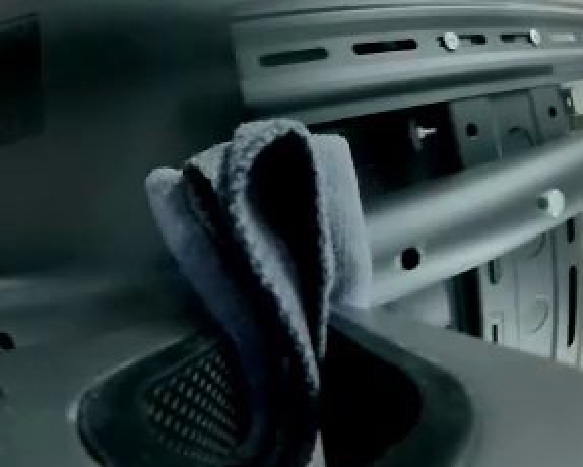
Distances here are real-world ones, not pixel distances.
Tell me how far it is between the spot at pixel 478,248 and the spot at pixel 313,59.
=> About 0.130 m.
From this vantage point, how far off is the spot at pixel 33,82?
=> About 0.154 m.
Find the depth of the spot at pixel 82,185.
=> About 0.176 m.
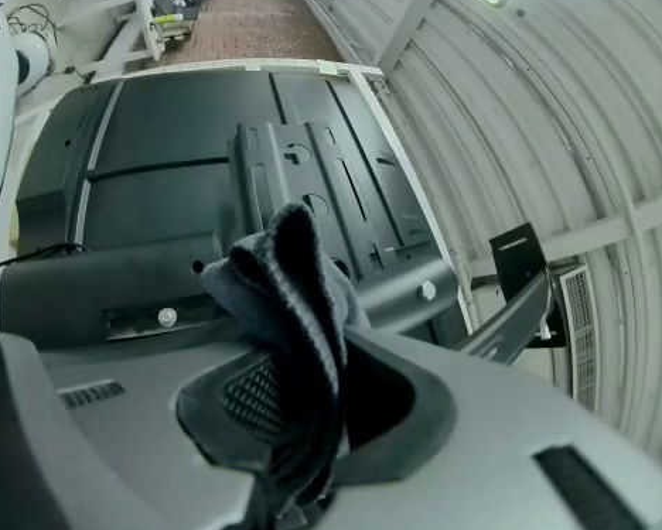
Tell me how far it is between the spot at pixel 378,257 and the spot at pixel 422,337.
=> About 0.180 m.
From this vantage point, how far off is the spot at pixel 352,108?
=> About 0.403 m.
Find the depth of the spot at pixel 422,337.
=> About 0.311 m.
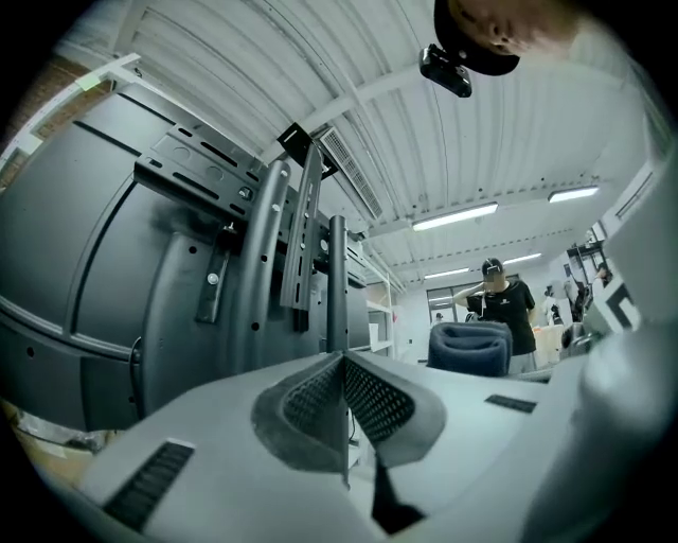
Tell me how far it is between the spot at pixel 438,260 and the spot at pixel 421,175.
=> About 2.593 m.
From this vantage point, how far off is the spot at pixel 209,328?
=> About 0.194 m.
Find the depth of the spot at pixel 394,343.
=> About 2.028 m.
